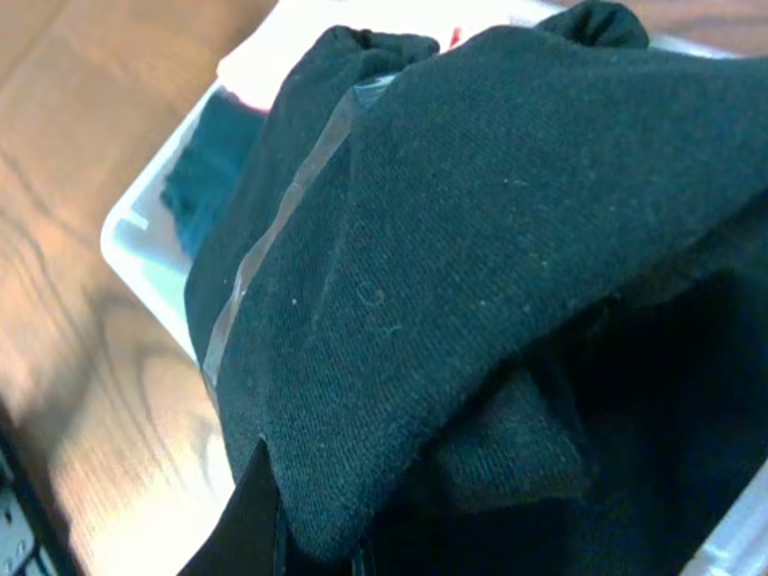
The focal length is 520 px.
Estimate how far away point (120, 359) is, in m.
0.512
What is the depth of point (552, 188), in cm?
7.4
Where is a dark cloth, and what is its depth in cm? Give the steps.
Position in the image: (202, 178)
Edges: (176, 228), (242, 104)
Apparent size = √((242 - 176)² + (228 - 104)²) = 140 px
Actual size ≈ 9.7 cm
Distance from the camera = focal length × actual size / apparent size = 520 × 9.7 / 140 = 36.0 cm
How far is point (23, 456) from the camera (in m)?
0.526
